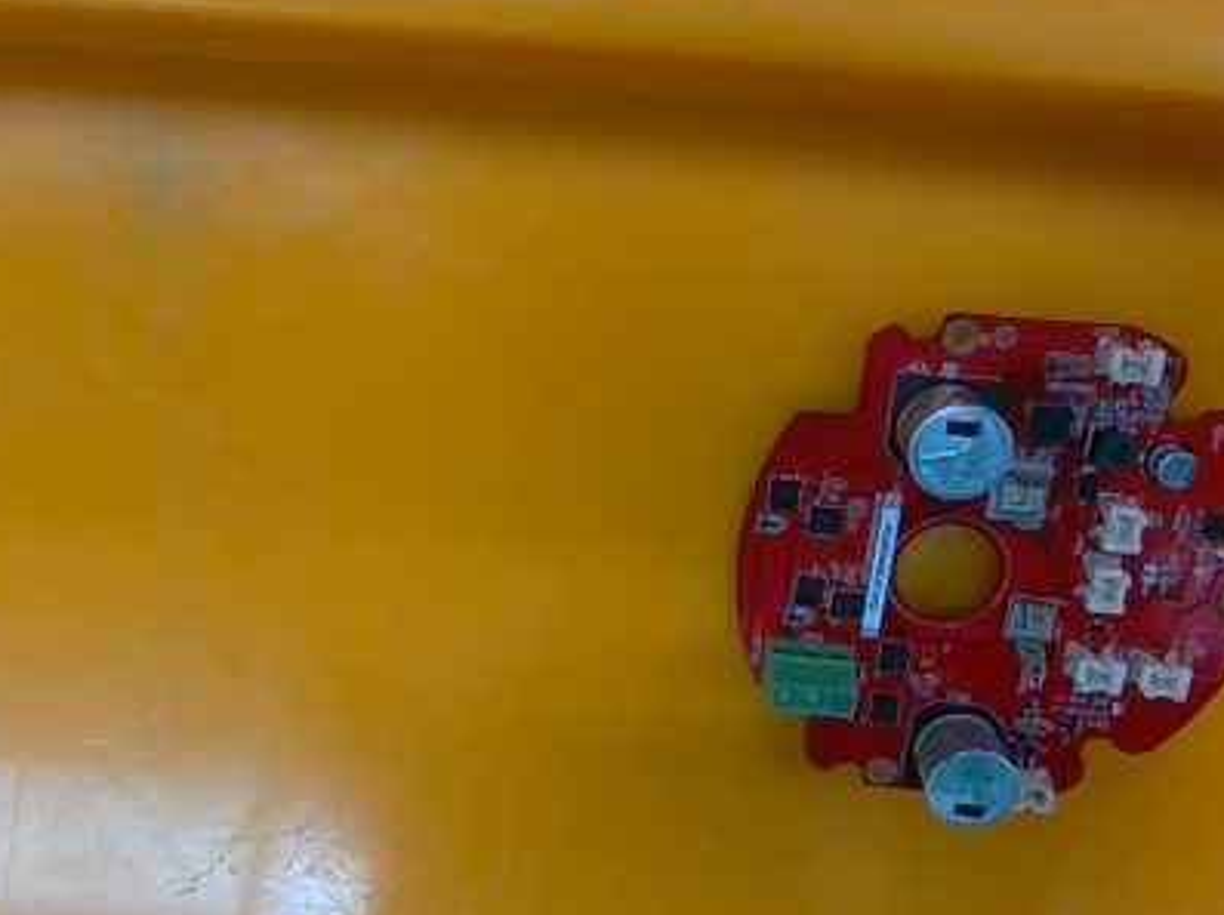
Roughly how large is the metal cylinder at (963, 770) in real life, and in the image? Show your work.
True span: about 2.1 cm
Opposite edges: (938, 718), (991, 825)
Span in pixels = sqrt((991 - 938)^2 + (825 - 718)^2) = 119 px
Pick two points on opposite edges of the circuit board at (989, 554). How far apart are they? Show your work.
True span: about 8.9 cm
Opposite edges: (989, 318), (989, 817)
Span in pixels = 817 - 318 = 499 px
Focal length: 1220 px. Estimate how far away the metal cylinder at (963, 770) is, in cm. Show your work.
Distance = focal length * true span / span in pixels = 1220 * 2.1 / 119 = 21.5 cm
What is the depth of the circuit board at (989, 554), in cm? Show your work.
Distance = focal length * true span / span in pixels = 1220 * 8.9 / 499 = 21.8 cm
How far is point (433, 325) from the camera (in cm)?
20.8
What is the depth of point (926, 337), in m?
0.208
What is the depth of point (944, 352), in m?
0.204
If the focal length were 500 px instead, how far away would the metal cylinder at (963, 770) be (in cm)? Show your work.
Distance = focal length * true span / span in pixels = 500 * 2.1 / 119 = 8.8 cm
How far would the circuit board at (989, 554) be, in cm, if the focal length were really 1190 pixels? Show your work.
Distance = focal length * true span / span in pixels = 1190 * 8.9 / 499 = 21.2 cm
